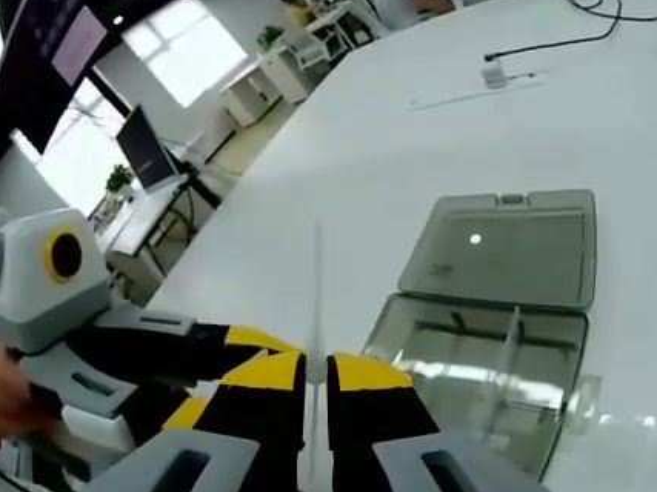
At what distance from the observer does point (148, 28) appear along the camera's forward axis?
3822 millimetres

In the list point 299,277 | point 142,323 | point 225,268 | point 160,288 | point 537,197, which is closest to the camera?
point 142,323

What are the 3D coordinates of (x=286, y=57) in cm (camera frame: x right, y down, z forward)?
(-49.0, -224.1, 340.0)

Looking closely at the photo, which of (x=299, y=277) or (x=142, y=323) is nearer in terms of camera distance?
(x=142, y=323)

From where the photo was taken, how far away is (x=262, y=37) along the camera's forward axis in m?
3.720

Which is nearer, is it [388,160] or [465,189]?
[465,189]

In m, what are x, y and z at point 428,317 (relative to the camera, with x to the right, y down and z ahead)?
(0.088, 0.065, 0.275)

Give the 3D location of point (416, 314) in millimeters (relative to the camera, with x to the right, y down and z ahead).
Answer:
(78, 62, 281)

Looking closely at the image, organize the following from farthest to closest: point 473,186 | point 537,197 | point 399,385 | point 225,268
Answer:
point 225,268
point 473,186
point 537,197
point 399,385

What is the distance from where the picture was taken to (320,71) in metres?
3.604

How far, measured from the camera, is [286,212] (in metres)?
0.572

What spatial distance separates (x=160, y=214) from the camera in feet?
2.456

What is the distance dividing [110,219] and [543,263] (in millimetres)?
3283

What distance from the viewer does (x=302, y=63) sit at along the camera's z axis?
3.311m

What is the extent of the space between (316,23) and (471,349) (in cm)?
364.2

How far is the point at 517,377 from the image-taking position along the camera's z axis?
0.201 meters

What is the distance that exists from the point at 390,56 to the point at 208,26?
5.321m

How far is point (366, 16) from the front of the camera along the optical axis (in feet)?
5.678

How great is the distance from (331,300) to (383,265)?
7.3cm

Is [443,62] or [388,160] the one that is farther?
[443,62]

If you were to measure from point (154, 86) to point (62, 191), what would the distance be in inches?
85.33

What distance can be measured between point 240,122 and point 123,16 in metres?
2.757

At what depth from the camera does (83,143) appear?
11.729ft
